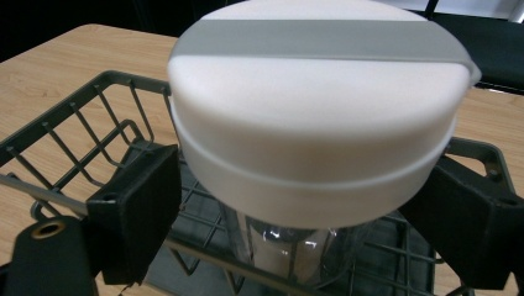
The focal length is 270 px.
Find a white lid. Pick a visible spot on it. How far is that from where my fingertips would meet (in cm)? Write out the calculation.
Where the fingertips would meet: pixel (282, 163), depth ≈ 11.2 cm
White lid: pixel (315, 135), depth ≈ 5.1 cm
Forward = object depth − fingertip depth = 5.1 − 11.2 = -6.1 cm
Right of the fingertips ≈ 0.1 cm
Down from the fingertips ≈ -0.9 cm
Distance = √(forward² + right² + down²) = √((-6.1)² + 0.1² + (-0.9)²) = 6.2 cm
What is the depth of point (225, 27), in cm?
7.9
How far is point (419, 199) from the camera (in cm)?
8.1
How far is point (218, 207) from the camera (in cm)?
19.1
